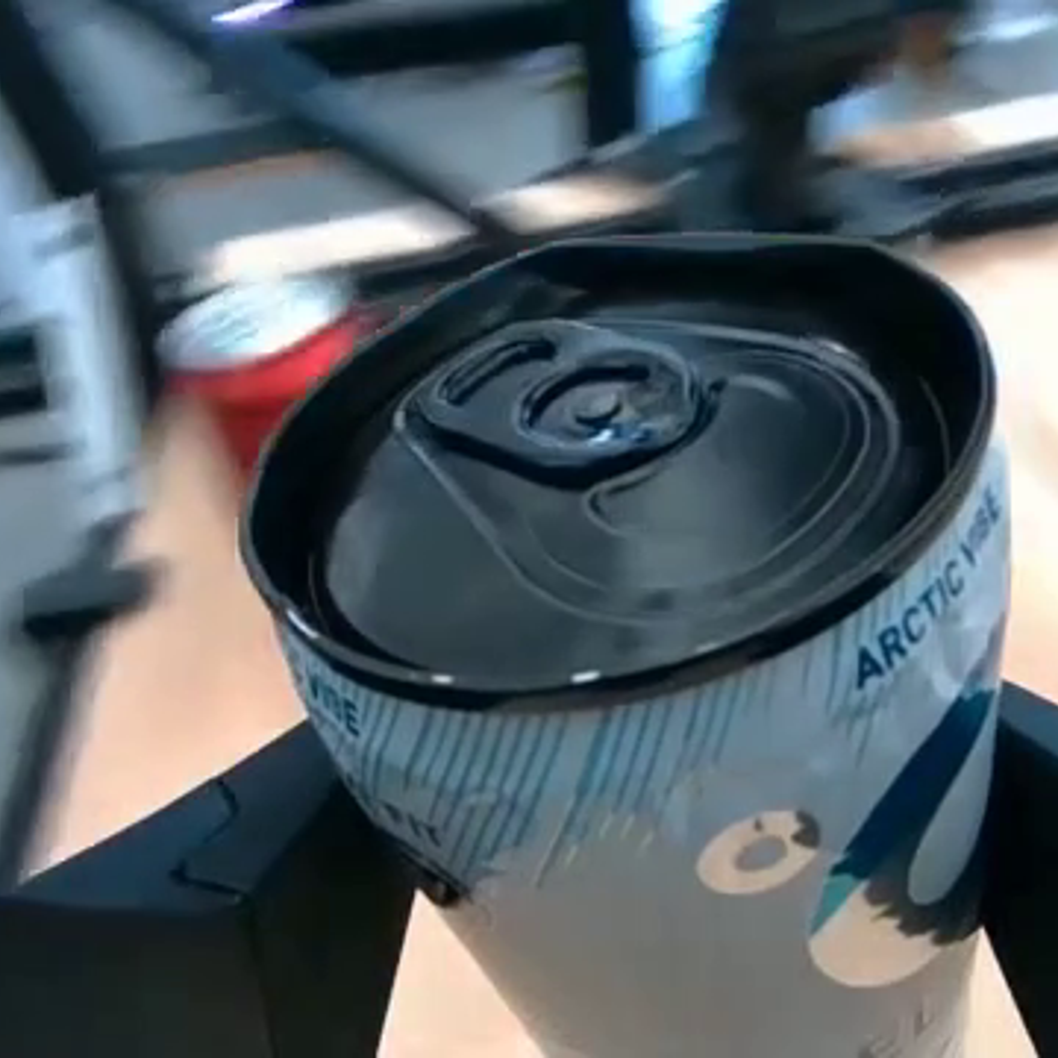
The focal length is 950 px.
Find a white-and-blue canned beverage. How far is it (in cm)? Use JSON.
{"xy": [642, 589], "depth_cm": 6.4}
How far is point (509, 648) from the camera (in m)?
0.06
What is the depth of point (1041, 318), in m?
0.48
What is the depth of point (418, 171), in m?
0.48
